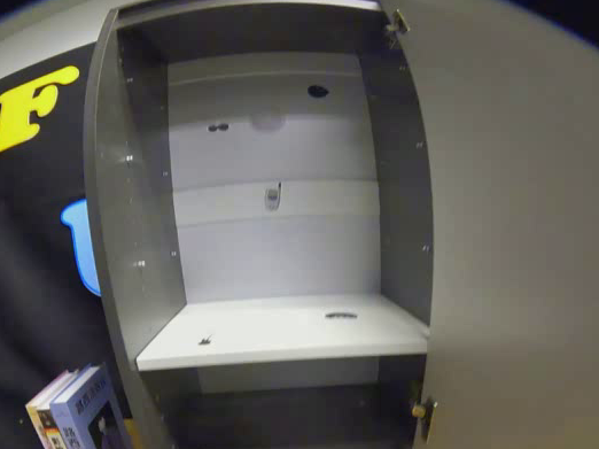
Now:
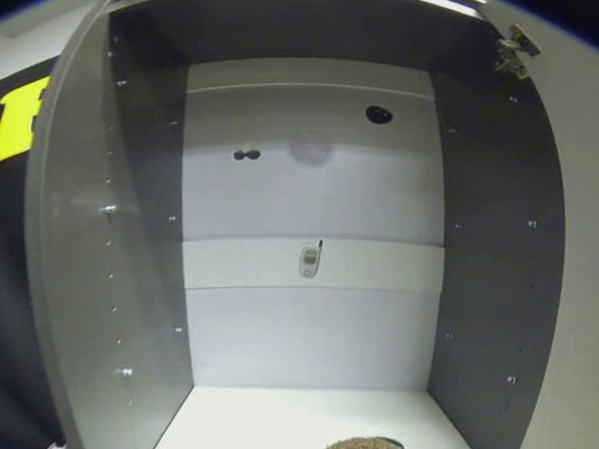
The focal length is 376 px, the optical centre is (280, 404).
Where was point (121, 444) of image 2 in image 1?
[138, 318]
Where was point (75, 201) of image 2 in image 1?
[112, 151]
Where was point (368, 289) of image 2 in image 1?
[321, 217]
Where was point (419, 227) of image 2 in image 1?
[356, 168]
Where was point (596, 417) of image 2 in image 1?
[470, 235]
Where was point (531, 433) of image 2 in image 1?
[441, 271]
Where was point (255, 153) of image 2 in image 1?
[224, 126]
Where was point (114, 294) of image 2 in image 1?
[132, 214]
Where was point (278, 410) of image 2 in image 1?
[257, 309]
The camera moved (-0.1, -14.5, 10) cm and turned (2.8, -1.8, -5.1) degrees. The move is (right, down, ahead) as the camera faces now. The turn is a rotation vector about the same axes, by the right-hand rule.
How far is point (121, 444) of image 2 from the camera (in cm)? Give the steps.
Same point in image 1: (138, 318)
Lens distortion: too large to triangulate
Depth by eye ≈ 30.1 cm
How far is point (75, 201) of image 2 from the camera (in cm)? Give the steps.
Same point in image 1: (112, 151)
Lens distortion: too large to triangulate
Depth by eye ≈ 19.3 cm
